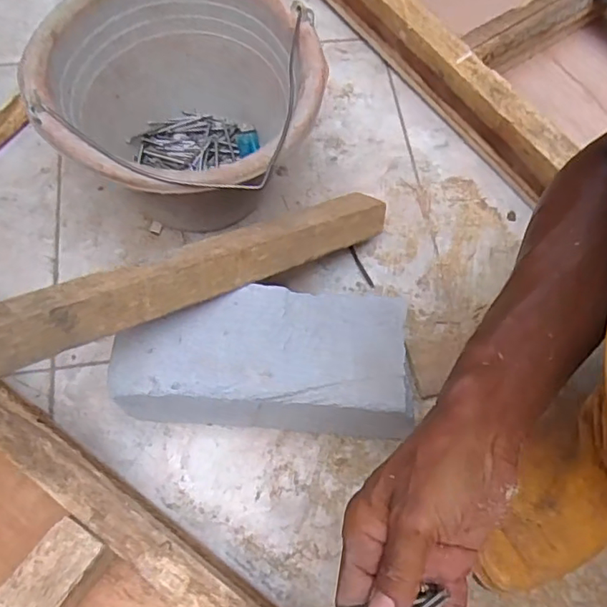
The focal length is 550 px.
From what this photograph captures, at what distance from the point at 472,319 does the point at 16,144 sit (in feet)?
1.769

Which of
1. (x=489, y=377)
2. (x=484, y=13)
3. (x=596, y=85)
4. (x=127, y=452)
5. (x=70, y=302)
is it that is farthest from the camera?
(x=484, y=13)

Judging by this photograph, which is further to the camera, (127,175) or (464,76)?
(464,76)

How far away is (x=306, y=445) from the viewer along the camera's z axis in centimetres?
51.2

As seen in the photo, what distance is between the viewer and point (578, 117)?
666 mm

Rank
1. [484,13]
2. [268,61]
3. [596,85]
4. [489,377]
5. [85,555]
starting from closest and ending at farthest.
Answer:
[489,377] < [85,555] < [268,61] < [596,85] < [484,13]

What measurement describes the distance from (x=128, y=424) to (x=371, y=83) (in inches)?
19.63

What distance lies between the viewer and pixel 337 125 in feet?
2.169

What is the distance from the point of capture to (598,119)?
661mm

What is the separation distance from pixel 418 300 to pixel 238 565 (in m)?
0.304

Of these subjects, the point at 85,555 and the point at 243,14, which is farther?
the point at 243,14

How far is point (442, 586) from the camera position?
30.2 cm

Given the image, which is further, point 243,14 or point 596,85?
point 596,85

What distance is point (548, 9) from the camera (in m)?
0.651

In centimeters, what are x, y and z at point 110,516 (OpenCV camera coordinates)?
(-14.7, 16.2, 42.1)

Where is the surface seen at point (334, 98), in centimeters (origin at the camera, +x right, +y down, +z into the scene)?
(3.8, -25.1, 68.0)

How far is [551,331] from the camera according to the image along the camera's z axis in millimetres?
323

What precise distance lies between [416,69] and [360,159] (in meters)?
0.129

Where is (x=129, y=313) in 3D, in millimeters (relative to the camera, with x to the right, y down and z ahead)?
(-123, 7, 393)

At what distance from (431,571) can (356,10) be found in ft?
2.124

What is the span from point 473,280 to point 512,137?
6.19 inches

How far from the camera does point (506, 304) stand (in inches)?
13.08

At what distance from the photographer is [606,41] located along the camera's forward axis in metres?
0.704
